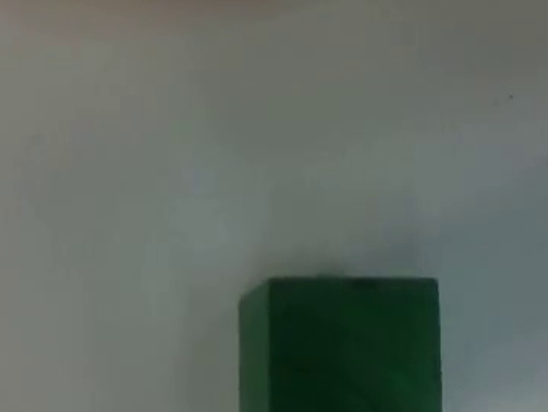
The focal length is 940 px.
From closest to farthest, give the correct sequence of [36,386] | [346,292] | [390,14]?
[346,292] → [36,386] → [390,14]

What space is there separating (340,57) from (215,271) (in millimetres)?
86

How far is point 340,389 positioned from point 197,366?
60mm

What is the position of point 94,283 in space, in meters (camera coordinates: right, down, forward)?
(-0.056, 0.024, 0.293)

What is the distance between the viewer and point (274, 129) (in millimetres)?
316

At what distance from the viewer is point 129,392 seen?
287 mm

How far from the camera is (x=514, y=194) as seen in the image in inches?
12.86

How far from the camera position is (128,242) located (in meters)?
0.30

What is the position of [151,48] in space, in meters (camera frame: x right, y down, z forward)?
(-0.040, -0.051, 0.314)

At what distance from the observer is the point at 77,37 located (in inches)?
12.20

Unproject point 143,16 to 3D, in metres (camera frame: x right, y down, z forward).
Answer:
(-0.043, -0.062, 0.316)

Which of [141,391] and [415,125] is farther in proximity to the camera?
[415,125]

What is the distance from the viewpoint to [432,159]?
1.062 feet

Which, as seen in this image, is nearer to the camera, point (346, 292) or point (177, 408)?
point (346, 292)

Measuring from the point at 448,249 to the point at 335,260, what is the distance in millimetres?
40

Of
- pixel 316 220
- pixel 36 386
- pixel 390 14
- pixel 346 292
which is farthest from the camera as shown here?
pixel 390 14

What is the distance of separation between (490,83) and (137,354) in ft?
0.51

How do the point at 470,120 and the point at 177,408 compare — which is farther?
the point at 470,120

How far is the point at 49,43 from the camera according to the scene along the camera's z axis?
12.11 inches

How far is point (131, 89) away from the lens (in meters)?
0.31

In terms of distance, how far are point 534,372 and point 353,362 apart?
0.09 meters

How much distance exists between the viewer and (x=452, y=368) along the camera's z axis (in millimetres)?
308
